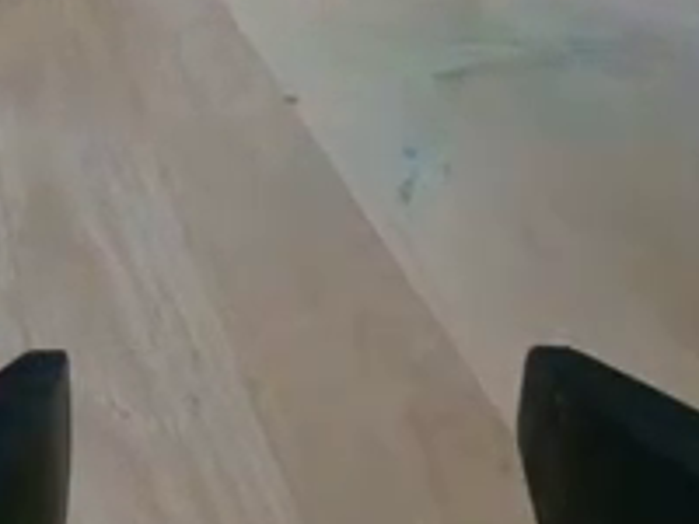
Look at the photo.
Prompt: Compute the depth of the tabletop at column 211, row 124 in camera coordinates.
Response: 358 mm, roughly.

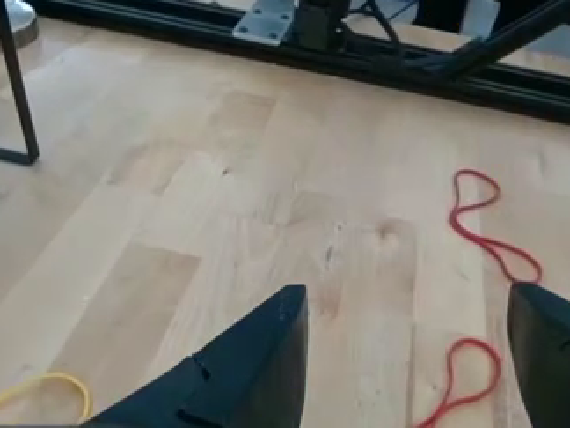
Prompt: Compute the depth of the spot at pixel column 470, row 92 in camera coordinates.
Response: 576 mm, roughly.

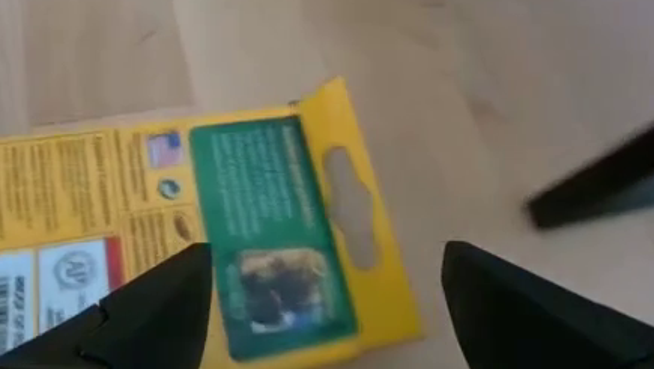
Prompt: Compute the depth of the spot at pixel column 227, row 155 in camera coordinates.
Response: 136 mm, roughly.

